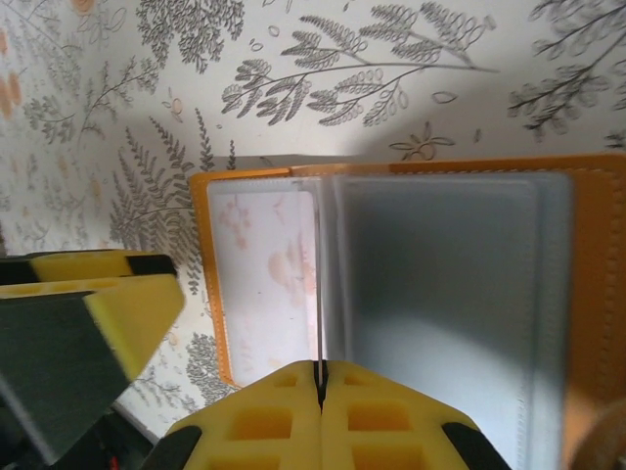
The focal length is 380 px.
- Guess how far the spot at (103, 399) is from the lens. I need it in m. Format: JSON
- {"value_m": 0.131}
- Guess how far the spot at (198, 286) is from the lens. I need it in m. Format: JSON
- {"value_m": 0.210}
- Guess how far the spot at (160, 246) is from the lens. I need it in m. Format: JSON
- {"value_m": 0.228}
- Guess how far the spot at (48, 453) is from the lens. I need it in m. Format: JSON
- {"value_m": 0.124}
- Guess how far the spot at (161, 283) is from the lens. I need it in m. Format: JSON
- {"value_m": 0.153}
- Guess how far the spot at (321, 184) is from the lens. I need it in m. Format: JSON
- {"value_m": 0.130}
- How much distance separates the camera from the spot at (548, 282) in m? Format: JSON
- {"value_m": 0.093}
